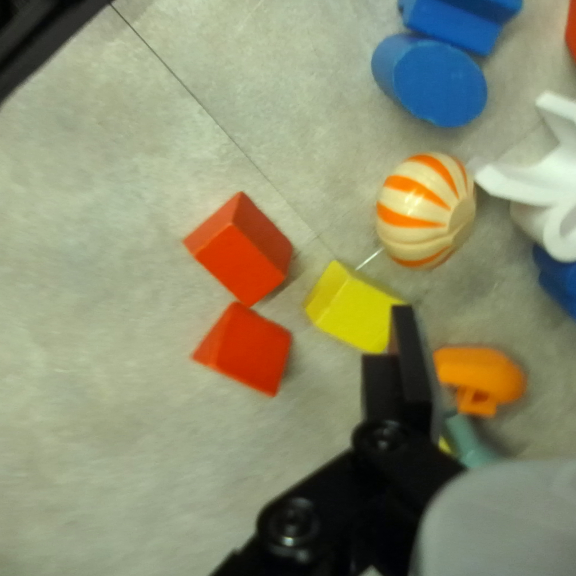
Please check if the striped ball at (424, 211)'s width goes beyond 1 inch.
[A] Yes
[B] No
A
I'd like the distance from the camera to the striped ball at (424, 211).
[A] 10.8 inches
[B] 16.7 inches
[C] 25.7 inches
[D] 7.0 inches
A
